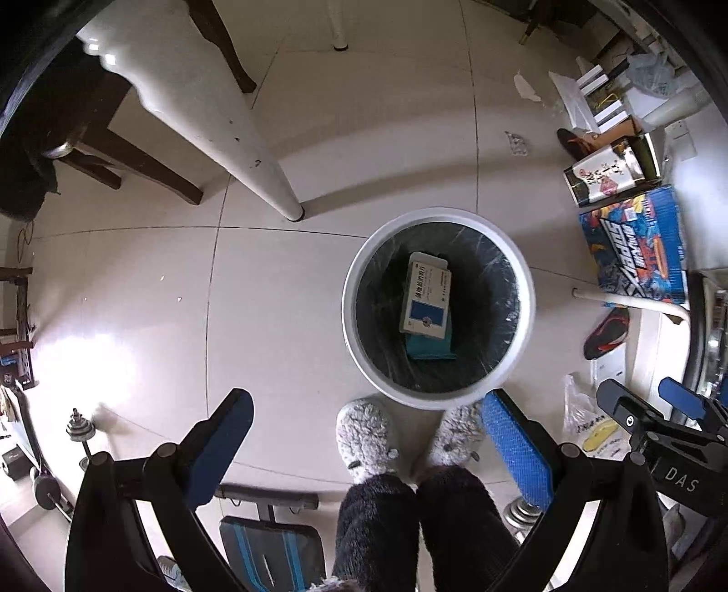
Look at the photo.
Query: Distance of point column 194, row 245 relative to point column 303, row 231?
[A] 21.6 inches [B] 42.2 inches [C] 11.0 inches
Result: [C]
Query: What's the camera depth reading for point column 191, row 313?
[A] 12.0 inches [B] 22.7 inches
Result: [B]
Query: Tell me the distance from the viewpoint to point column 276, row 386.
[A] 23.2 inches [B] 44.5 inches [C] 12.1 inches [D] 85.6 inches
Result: [A]
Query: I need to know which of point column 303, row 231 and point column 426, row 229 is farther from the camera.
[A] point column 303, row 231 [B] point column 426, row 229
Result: [A]
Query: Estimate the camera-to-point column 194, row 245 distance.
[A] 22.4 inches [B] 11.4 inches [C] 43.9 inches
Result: [A]
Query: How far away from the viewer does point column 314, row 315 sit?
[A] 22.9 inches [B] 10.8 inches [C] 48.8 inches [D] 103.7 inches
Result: [A]
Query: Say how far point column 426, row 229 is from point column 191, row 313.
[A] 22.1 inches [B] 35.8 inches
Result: [A]
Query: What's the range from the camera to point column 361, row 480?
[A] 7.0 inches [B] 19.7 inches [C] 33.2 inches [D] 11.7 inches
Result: [B]
